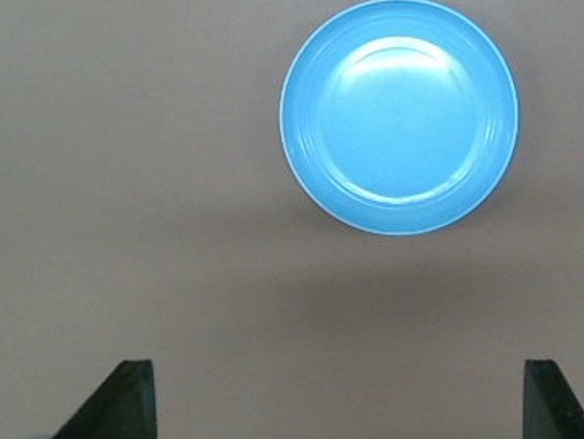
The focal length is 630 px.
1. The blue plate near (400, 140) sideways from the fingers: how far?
right by 1.1 inches
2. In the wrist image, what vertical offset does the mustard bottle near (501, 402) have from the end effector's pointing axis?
I can't see the mustard bottle here.
